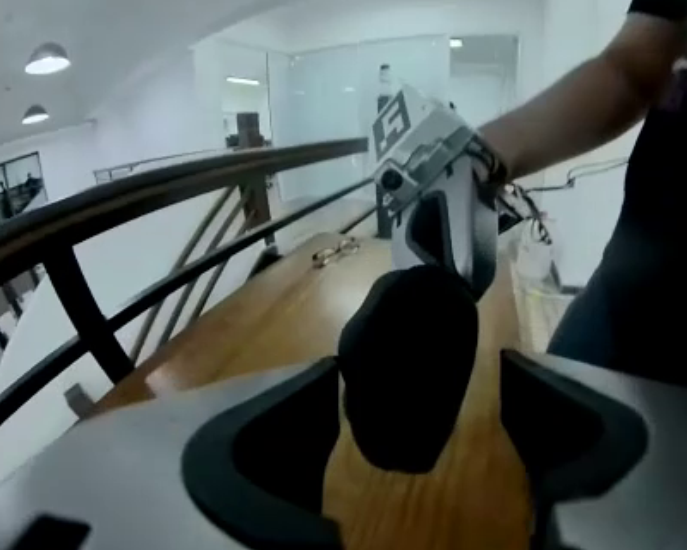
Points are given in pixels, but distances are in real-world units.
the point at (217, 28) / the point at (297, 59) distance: 1816 millimetres.
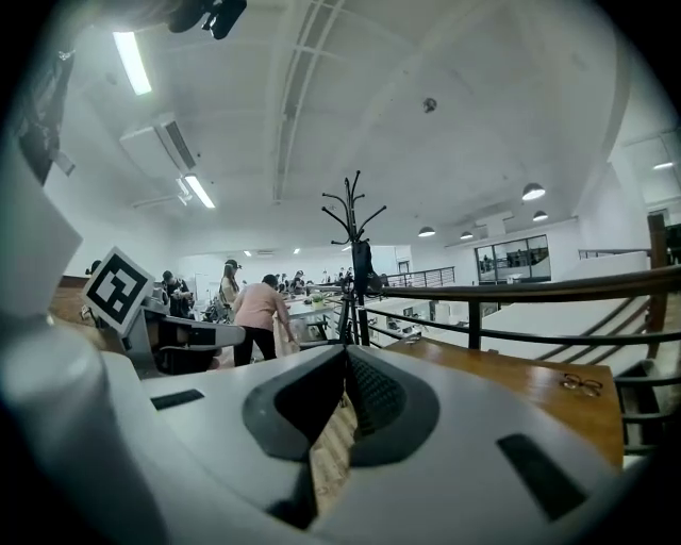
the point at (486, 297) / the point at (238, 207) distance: 5146 millimetres.
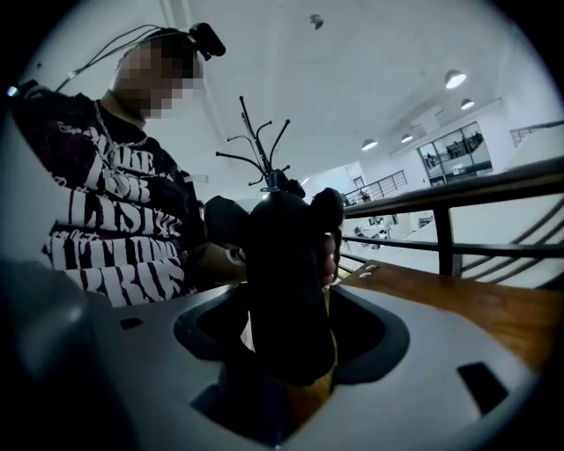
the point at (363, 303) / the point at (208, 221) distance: 124 millimetres.
